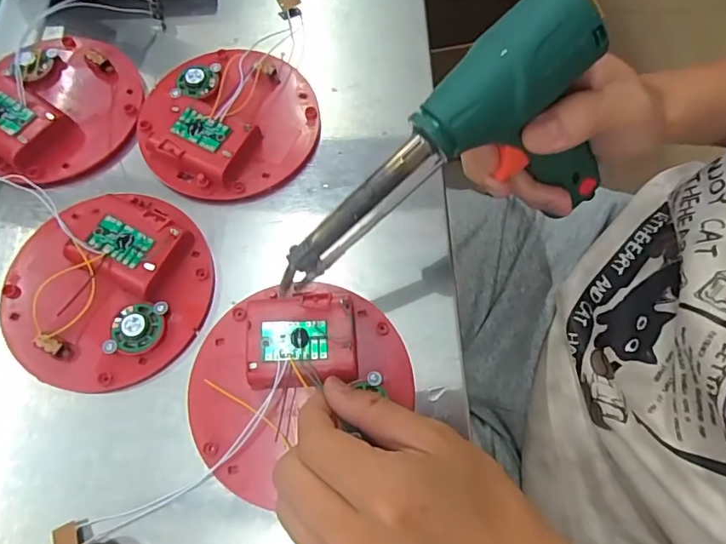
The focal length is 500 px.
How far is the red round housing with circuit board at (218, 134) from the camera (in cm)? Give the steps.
Edges: (136, 124), (321, 124)
Actual size ~ 12.5 cm
Size in the image = 321 - 136 = 185 px
Distance from the camera = focal length * actual size / size in the image = 500 * 12.5 / 185 = 33.8 cm
